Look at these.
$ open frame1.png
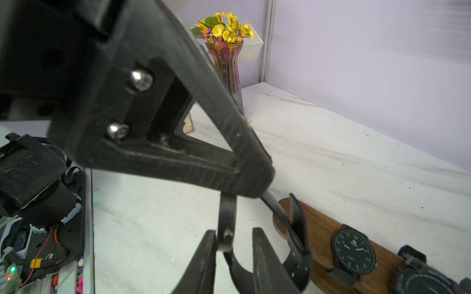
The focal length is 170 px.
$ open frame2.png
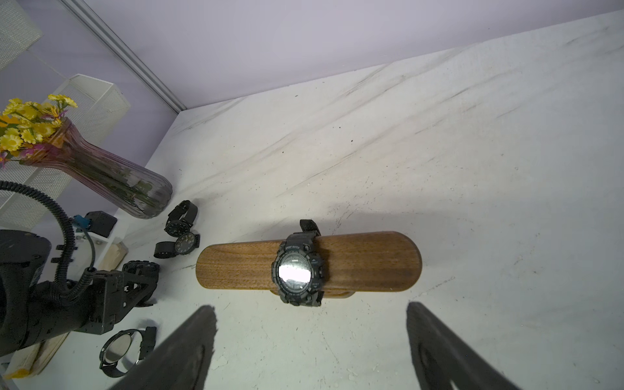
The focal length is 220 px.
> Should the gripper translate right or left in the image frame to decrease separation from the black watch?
left
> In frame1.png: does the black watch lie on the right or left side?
right
